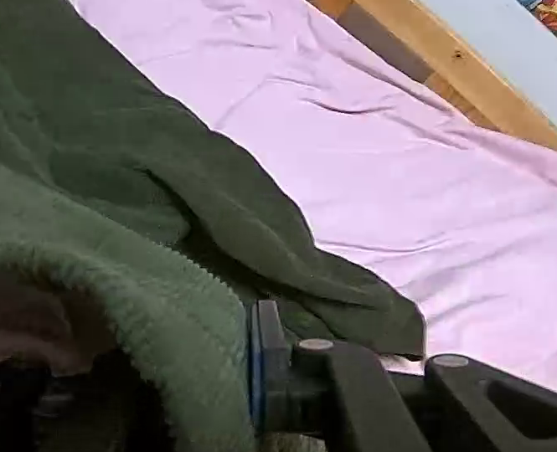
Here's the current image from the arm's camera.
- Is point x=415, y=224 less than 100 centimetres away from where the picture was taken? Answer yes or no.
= Yes
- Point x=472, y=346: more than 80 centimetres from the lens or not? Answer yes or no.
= No
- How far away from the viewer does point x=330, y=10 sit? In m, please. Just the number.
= 0.825
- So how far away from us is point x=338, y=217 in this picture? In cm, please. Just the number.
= 62.7
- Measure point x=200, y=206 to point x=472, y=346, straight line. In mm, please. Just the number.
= 292
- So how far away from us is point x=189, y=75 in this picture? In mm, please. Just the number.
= 663
